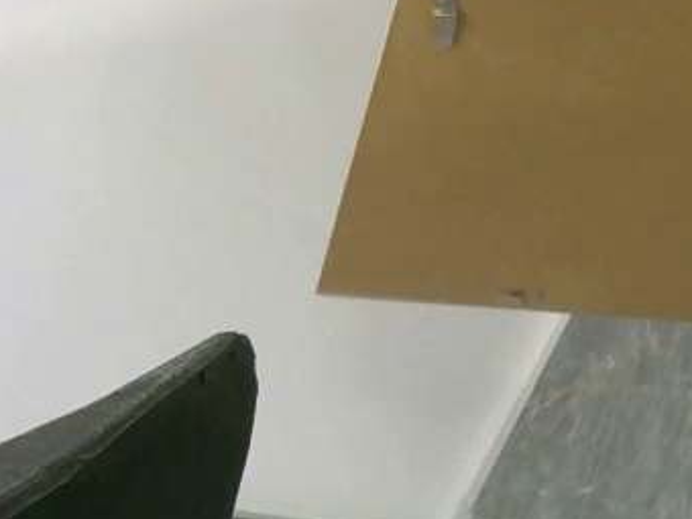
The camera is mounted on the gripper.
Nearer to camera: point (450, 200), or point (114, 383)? Point (450, 200).
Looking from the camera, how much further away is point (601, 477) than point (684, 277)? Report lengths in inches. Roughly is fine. 14 in.
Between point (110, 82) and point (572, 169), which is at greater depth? Point (110, 82).
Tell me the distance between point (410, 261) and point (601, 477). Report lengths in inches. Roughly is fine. 18 in.
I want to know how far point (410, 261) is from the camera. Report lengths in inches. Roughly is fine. 13 in.
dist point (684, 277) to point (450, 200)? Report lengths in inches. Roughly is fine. 5 in.
